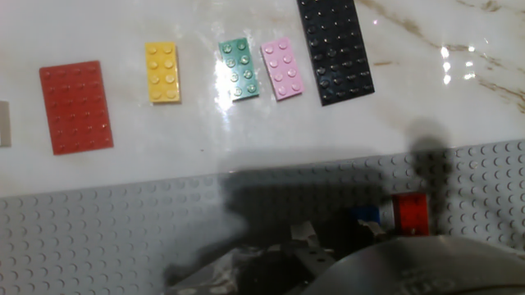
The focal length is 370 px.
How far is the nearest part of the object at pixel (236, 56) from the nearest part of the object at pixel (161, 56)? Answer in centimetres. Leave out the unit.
2.3
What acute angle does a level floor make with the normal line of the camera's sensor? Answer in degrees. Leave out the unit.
85
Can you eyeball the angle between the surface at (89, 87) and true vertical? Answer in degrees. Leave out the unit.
89
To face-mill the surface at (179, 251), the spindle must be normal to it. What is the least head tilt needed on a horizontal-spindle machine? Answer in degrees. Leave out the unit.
90
